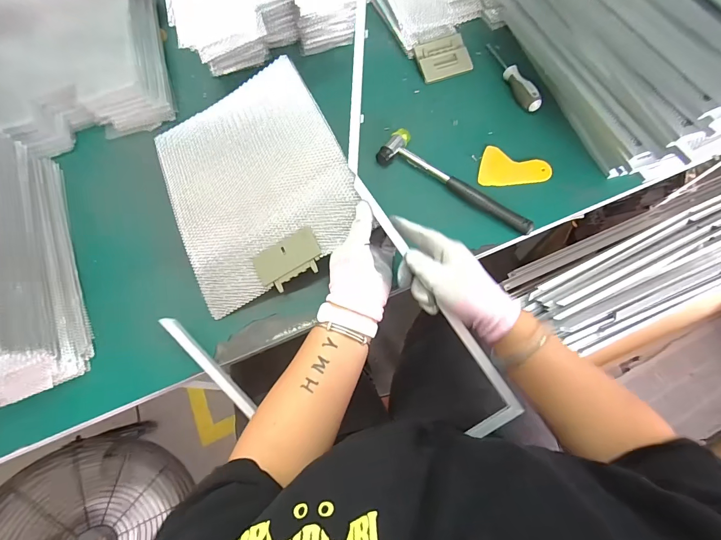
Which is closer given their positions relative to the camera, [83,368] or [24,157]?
[83,368]

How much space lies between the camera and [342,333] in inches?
15.30

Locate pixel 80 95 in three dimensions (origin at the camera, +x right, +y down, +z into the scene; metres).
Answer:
(-0.408, -0.254, 0.522)

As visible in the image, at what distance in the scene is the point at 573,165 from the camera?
540 mm

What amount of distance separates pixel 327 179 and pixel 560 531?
40.1 cm

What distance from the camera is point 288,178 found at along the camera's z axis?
475mm

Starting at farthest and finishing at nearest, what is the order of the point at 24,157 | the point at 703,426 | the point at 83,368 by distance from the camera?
the point at 703,426 > the point at 24,157 > the point at 83,368

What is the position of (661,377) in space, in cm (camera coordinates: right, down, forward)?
(69.7, 25.0, 82.9)

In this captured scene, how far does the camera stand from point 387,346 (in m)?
1.145

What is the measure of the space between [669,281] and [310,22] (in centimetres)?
76.9

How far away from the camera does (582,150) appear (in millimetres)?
540

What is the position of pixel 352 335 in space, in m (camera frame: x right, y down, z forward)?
(-0.009, 0.072, 0.393)

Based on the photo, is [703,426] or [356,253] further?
[703,426]

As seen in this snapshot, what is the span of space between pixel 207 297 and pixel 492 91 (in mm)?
539

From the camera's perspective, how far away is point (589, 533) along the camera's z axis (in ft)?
0.719

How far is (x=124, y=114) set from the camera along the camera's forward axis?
21.75 inches

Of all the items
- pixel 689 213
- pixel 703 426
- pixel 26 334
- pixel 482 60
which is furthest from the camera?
pixel 703 426

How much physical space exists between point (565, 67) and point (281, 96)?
39.7 cm

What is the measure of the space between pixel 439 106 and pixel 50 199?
60.0 cm

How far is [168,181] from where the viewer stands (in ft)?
1.730

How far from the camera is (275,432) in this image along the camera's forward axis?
0.346 meters

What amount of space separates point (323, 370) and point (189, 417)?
101.0 centimetres
